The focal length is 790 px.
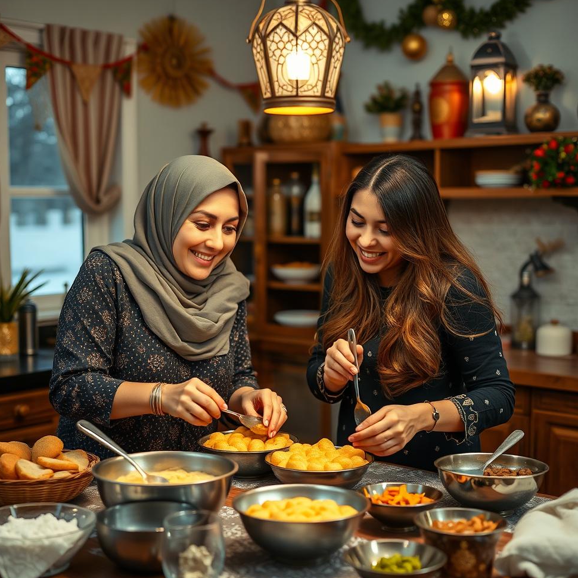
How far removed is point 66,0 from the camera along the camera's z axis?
3885 millimetres

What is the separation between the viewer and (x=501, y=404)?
1.93m

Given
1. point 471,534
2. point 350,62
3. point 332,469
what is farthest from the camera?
point 350,62

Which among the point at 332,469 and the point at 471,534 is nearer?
the point at 471,534

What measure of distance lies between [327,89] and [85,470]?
1.00 m

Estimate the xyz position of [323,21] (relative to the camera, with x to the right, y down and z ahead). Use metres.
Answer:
(0.08, -0.60, 1.76)

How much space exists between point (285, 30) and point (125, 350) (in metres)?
0.87

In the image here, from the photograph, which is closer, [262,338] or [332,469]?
[332,469]

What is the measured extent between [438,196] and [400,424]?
71 cm

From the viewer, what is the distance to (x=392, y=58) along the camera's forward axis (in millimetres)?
4404

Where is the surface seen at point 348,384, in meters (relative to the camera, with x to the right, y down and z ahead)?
(0.16, 0.26, 2.17)

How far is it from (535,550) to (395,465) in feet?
2.26

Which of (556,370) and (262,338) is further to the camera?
(262,338)

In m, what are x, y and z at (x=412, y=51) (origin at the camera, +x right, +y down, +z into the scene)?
(0.66, -1.27, 4.22)

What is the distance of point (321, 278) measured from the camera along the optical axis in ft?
14.0

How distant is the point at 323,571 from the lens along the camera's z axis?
4.43 feet

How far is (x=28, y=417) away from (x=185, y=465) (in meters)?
1.87

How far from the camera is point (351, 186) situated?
2.17 m

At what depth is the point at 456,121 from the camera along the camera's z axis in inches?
156

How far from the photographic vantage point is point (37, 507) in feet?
4.72

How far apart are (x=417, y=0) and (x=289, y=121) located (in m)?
0.93

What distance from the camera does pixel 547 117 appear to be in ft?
11.9

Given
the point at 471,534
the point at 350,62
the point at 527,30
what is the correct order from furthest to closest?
the point at 350,62, the point at 527,30, the point at 471,534
